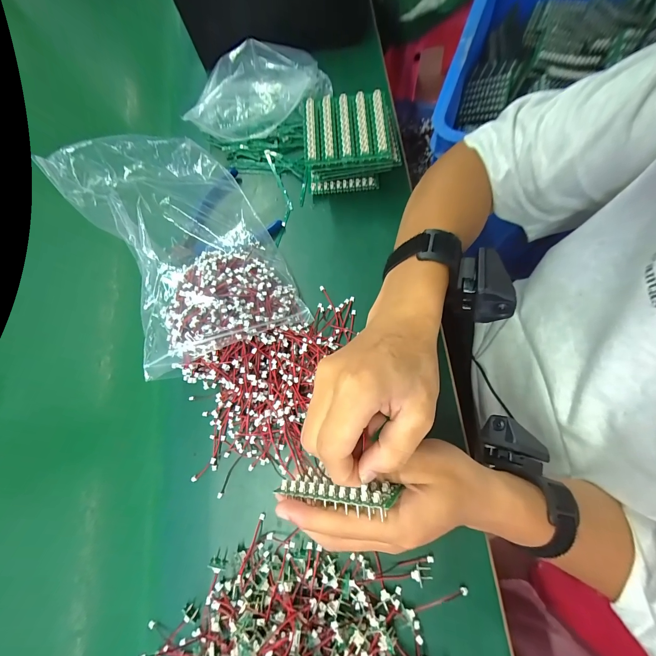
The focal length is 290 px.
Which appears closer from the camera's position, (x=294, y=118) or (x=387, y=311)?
(x=387, y=311)

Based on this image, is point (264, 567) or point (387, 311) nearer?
point (387, 311)

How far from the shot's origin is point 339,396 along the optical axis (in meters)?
0.160

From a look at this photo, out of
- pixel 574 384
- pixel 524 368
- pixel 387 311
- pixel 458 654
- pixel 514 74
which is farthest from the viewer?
pixel 514 74

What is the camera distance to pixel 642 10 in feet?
1.774

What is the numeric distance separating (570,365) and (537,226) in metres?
0.153

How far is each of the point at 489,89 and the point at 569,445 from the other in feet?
2.092

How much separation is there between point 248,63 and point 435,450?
46.3 cm

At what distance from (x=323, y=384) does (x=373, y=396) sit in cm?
3.3

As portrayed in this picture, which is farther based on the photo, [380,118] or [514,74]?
[514,74]

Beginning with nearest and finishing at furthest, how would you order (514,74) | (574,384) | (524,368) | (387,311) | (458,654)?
(387,311), (458,654), (574,384), (524,368), (514,74)

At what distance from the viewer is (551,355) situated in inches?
12.85

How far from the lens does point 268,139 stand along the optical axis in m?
0.376

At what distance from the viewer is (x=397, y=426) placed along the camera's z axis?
175 mm

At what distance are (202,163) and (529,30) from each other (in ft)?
2.554

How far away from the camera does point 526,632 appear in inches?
23.55

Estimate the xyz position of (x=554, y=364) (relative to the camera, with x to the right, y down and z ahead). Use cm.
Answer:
(24.8, 4.0, 32.2)

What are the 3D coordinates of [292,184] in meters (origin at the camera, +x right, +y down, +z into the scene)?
(-0.044, -0.180, 0.366)

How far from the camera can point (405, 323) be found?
199 mm

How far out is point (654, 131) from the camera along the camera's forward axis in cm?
19.0

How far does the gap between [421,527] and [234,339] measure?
20.4 cm

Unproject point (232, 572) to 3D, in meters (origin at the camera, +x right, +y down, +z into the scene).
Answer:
(-0.086, 0.221, 0.265)

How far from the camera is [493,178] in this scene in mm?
266
